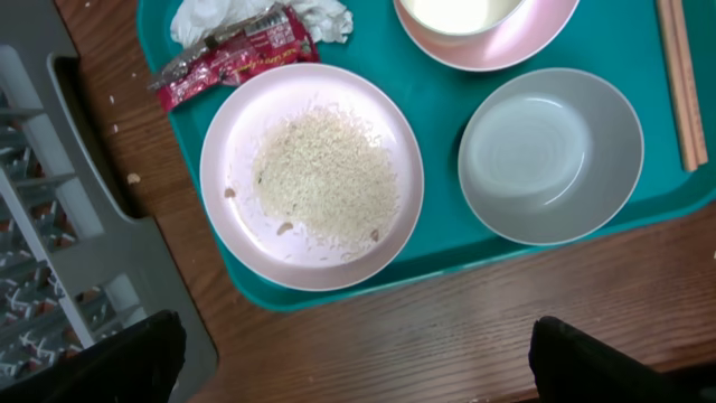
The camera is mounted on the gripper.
### Should the red foil wrapper go left or right if it is to be horizontally centred in this photo?
Right

### left or right: which way does the crumpled napkin located at (327, 20) go to reach the grey-blue bowl located at (550, 156)?
Right

### As the picture shows it, must the teal tray located at (441, 106) be moved right or left so that it lines up with the unmoving gripper?
Left

